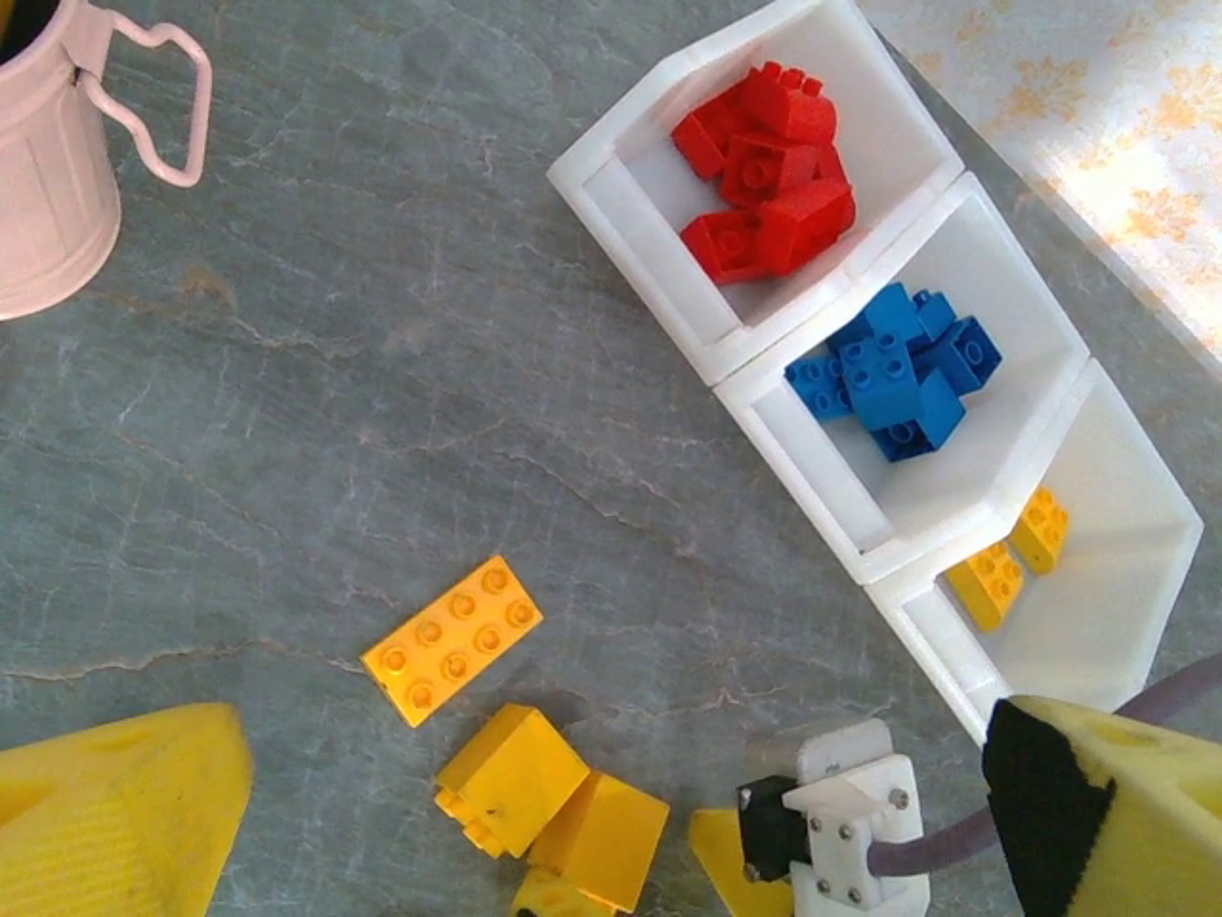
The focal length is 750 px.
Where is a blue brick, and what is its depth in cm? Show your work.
Pixel: (923, 434)
Edge pixels: (888, 458), (954, 390)
Span in the image = √((954 - 888)² + (458 - 390)²) = 95 px
Actual span ≈ 5.1 cm
Distance from the camera = focal length × actual span / span in the image = 750 × 5.1 / 95 = 40.3 cm
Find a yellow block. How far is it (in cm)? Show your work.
Pixel: (516, 774)
Edge pixels: (464, 831), (559, 731)
Span in the image = √((559 - 464)² + (831 - 731)²) = 138 px
Actual span ≈ 4.6 cm
Distance from the camera = focal length × actual span / span in the image = 750 × 4.6 / 138 = 25.0 cm
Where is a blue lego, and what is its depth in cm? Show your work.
Pixel: (965, 354)
Edge pixels: (940, 337), (982, 386)
Span in the image = √((982 - 940)² + (386 - 337)²) = 65 px
Actual span ≈ 3.5 cm
Distance from the camera = focal length × actual span / span in the image = 750 × 3.5 / 65 = 40.4 cm
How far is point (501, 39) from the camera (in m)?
0.364
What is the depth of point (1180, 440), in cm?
58.5
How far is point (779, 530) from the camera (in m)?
0.376
